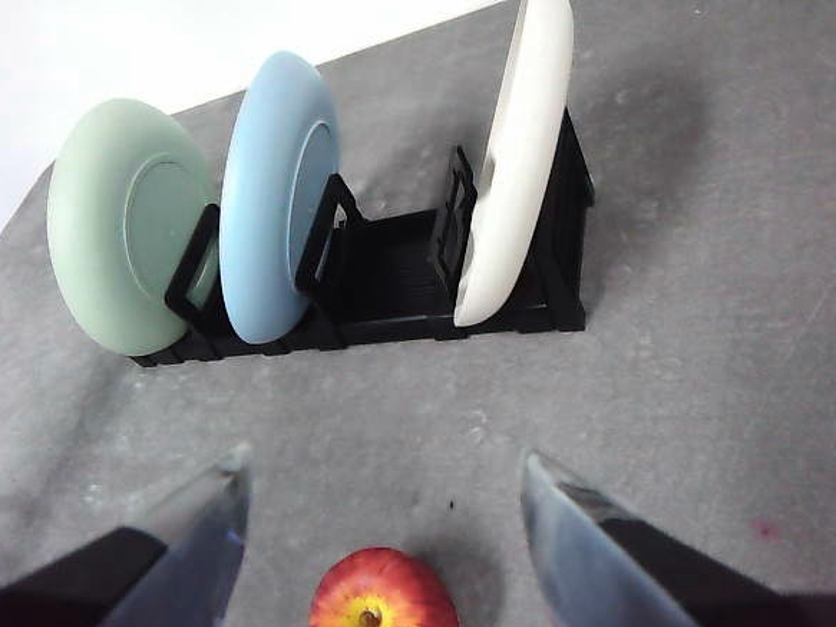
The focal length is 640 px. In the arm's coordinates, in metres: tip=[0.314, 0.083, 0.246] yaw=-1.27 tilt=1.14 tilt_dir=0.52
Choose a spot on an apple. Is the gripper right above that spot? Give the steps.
Apple: pixel (374, 594)
Spot straight below the gripper: below the picture
Gap right in the picture: about -0.083 m
Gap up in the picture: about 0.043 m
Picture right, in the arm's axes = (cos(yaw), sin(yaw)) = (cos(-1.27), sin(-1.27)) = (0.296, -0.955)
Picture up, in the arm's axes = (-sin(yaw), cos(yaw)) = (0.955, 0.296)
Move = gap right * picture right + gap up * picture up = -0.083 * (0.296, -0.955) + 0.043 * (0.955, 0.296) = (0.016, 0.092) m
Target = tip + move = (0.314, 0.083) + (0.016, 0.092) = (0.330, 0.175) m
Distance to move = sqrt(0.016^2 + 0.092^2) = 0.093 m
Lined up (within 0.02 m)? 0.093 >= 0.02, so no
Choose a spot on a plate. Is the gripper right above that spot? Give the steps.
Plate: pixel (283, 157)
Spot straight below the gripper: below the picture
Gap right in the picture: about -0.096 m
Gap up in the picture: about 0.261 m
Picture right, in the arm's axes = (cos(yaw), sin(yaw)) = (cos(-1.27), sin(-1.27)) = (0.296, -0.955)
Picture up, in the arm's axes = (-sin(yaw), cos(yaw)) = (0.955, 0.296)
Move = gap right * picture right + gap up * picture up = -0.096 * (0.296, -0.955) + 0.261 * (0.955, 0.296) = (0.221, 0.169) m
Target = tip + move = (0.314, 0.083) + (0.221, 0.169) = (0.535, 0.252) m
Distance to move = sqrt(0.221^2 + 0.169^2) = 0.278 m
Lined up (within 0.02 m)? 0.278 >= 0.02, so no
